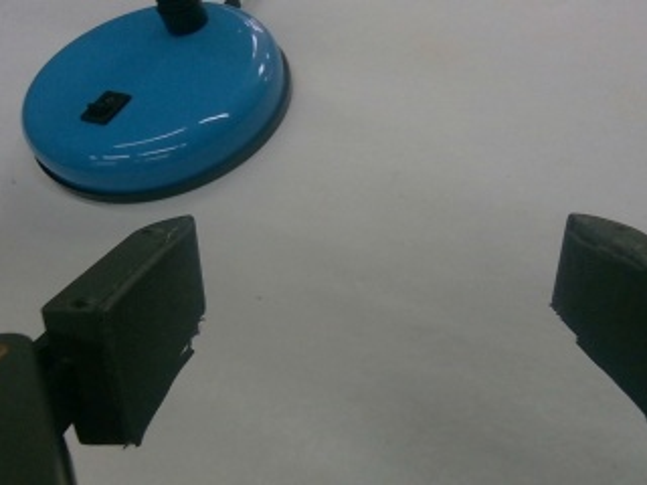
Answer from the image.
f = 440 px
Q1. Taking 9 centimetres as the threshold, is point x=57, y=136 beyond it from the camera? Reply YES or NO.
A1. YES

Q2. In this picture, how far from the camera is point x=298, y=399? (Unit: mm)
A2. about 151 millimetres

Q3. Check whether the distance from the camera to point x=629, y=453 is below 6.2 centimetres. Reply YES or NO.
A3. NO

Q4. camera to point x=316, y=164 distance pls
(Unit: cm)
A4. about 21.2 centimetres

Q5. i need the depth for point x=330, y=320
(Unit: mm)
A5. about 166 millimetres

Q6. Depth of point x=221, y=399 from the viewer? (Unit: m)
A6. about 0.155 metres

